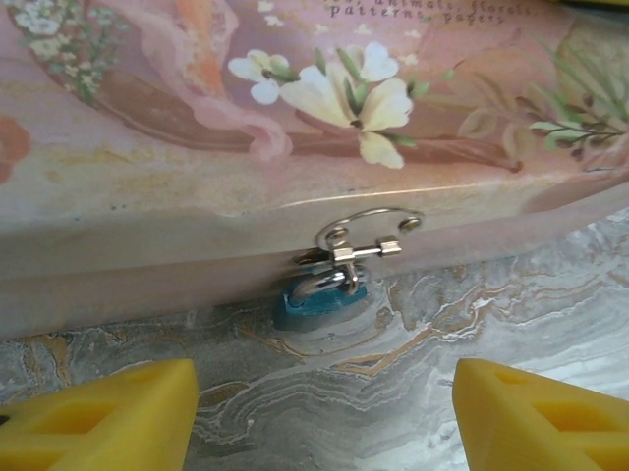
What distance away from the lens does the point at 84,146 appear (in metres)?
0.062

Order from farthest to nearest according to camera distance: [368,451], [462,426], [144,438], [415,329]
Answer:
1. [415,329]
2. [368,451]
3. [462,426]
4. [144,438]

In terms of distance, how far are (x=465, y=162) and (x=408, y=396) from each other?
0.322 feet

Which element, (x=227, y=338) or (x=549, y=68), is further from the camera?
(x=227, y=338)

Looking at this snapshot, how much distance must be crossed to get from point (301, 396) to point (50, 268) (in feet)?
0.296

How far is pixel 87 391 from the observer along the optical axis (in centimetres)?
7.3

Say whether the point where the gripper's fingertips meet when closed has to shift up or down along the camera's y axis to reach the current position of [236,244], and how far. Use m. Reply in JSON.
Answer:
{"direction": "up", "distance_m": 0.033}

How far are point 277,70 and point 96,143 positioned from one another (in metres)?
0.036

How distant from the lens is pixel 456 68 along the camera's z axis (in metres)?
0.087

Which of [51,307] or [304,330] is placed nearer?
[51,307]

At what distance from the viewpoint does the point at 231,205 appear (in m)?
0.064

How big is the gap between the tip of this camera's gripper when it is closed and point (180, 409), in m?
0.033

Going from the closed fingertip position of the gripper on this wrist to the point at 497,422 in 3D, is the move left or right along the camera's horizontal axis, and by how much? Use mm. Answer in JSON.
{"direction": "right", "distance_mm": 32}

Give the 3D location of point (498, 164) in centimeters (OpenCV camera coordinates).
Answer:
(3.7, -1.5, 7.9)

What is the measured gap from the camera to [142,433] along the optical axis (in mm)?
67

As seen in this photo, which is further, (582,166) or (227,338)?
(227,338)

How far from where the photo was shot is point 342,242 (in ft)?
0.283

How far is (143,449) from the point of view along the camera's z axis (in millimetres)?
68

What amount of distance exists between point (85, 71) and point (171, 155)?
22 mm

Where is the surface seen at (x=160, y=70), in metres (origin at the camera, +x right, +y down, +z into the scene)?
(-0.029, -0.030, 0.070)

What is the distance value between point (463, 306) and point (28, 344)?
6.17 inches

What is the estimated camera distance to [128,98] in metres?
0.067

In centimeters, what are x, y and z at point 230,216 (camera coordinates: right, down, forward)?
(-1.5, -0.3, 6.5)

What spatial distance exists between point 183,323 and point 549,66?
0.433 ft

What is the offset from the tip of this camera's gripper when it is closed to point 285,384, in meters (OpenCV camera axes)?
(-0.013, 0.016, 0.040)

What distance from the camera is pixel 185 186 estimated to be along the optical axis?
0.209 feet

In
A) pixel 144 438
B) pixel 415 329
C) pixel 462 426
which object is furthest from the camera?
pixel 415 329
